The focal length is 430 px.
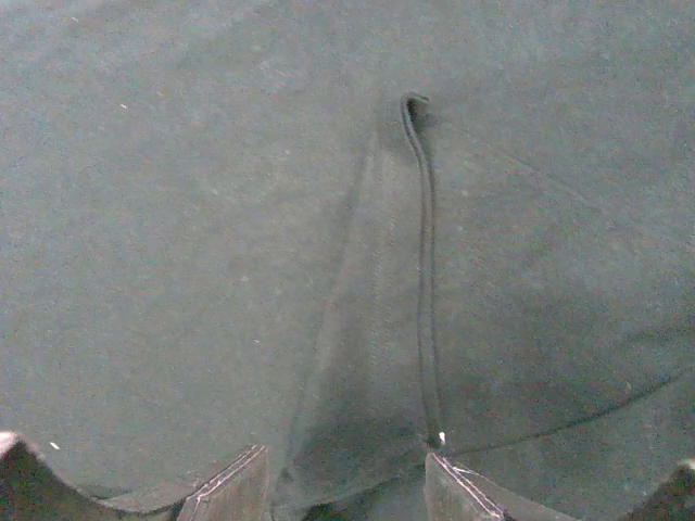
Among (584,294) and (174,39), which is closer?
(584,294)

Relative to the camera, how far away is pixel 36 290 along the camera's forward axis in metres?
0.23

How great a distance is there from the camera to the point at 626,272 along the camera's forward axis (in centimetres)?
16.9

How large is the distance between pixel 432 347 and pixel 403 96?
0.11 metres

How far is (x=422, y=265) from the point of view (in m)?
0.18

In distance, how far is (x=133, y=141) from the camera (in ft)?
0.72

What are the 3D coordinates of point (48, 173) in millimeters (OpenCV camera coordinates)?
(-162, -47, 230)

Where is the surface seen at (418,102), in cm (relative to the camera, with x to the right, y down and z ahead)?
(3.3, -7.0, 19.0)

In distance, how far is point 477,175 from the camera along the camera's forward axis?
184mm

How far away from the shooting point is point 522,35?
7.16 inches

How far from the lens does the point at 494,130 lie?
7.19 inches

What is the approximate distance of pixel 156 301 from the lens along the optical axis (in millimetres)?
213

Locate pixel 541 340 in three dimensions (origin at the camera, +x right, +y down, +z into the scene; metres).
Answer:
(0.081, 0.033, 0.175)

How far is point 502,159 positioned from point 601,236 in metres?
0.05

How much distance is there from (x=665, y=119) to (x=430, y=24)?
0.10 m

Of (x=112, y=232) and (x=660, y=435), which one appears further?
(x=112, y=232)

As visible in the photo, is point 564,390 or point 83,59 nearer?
point 564,390

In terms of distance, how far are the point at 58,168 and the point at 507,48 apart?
23.4 centimetres

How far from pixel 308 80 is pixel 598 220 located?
142mm

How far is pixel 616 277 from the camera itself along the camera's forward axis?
17.0 centimetres

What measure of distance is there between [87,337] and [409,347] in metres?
0.17
